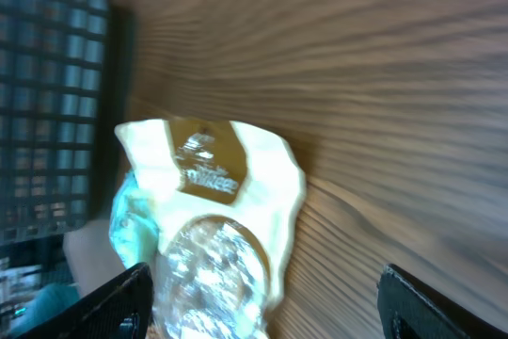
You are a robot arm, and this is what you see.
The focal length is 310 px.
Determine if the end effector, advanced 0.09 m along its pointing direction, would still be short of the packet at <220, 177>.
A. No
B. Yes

B

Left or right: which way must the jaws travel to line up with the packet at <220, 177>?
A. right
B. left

B

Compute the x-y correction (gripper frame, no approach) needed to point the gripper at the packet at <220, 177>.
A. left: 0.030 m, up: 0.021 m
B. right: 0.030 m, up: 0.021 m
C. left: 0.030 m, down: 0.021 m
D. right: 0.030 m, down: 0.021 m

C

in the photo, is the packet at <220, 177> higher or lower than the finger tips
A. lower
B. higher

B

